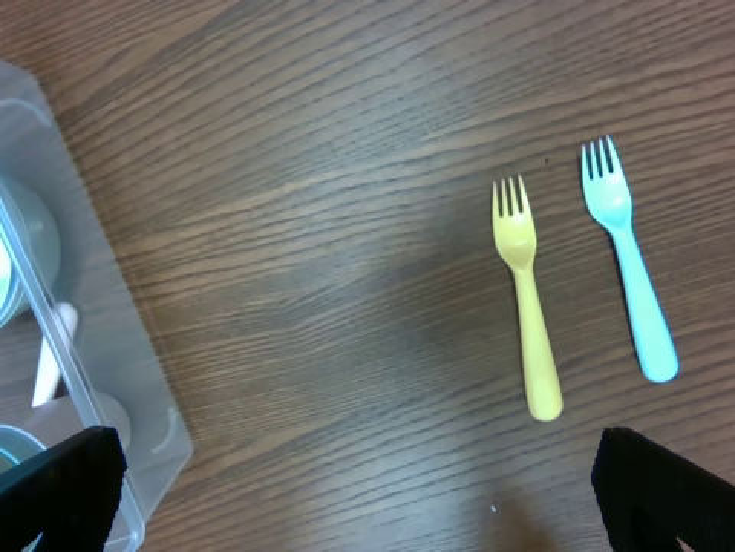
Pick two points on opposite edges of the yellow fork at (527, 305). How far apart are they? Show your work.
True size: about 15.8 cm
Edges: (505, 181), (548, 421)
Size in pixels = sqrt((548 - 505)^2 + (421 - 181)^2) = 244 px
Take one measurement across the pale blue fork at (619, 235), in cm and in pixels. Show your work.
True size: about 15.7 cm
Edges: (592, 143), (662, 383)
Size in pixels = sqrt((662 - 592)^2 + (383 - 143)^2) = 250 px
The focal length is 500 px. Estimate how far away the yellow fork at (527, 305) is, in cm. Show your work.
Depth = focal length * true size / size in pixels = 500 * 15.8 / 244 = 32.4 cm
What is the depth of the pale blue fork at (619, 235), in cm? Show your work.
Depth = focal length * true size / size in pixels = 500 * 15.7 / 250 = 31.4 cm
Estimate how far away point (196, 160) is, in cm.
33.5
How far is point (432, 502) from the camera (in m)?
0.35
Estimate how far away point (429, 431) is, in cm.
34.4
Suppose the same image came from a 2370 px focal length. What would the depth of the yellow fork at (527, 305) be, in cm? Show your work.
Depth = focal length * true size / size in pixels = 2370 * 15.8 / 244 = 153.5 cm
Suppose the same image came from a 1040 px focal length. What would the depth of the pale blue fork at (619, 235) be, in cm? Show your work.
Depth = focal length * true size / size in pixels = 1040 * 15.7 / 250 = 65.3 cm
